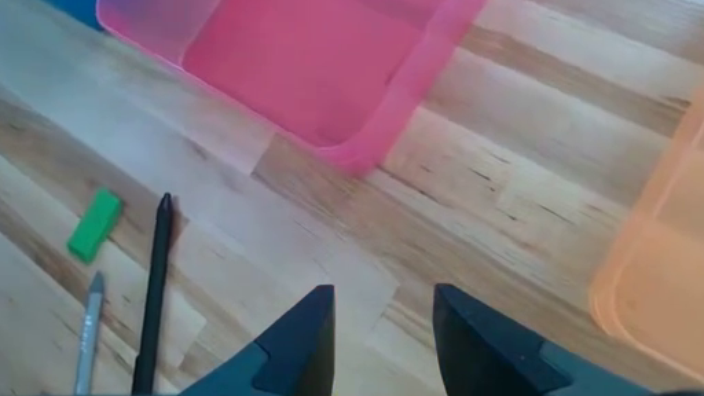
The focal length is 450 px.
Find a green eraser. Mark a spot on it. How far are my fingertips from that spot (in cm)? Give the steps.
Where the fingertips would meet: at (391, 302), depth: about 10.9 cm
Green eraser: at (95, 226), depth: about 30.0 cm
Ahead = object depth - fingertip depth = 30.0 - 10.9 = 19.1 cm
Right of the fingertips: about -18.1 cm
Down from the fingertips: about -1.9 cm
Straight-line distance = sqrt(ahead^2 + right^2 + down^2) = sqrt(19.1^2 + (-18.1)^2 + (-1.9)^2) = 26.4 cm
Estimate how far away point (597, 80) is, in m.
0.249
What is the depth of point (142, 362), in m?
0.272
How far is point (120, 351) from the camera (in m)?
0.282
